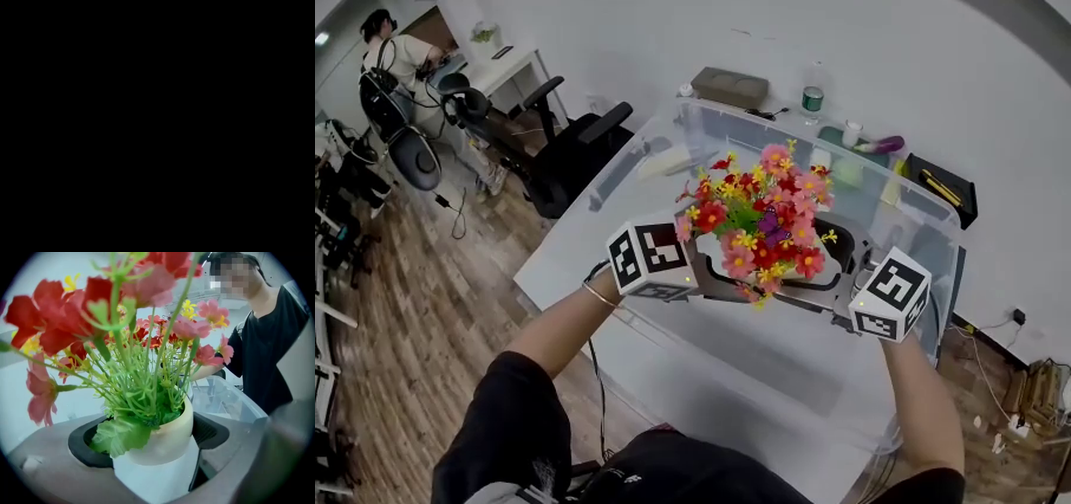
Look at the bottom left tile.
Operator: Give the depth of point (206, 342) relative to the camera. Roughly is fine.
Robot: 173 cm from the camera.
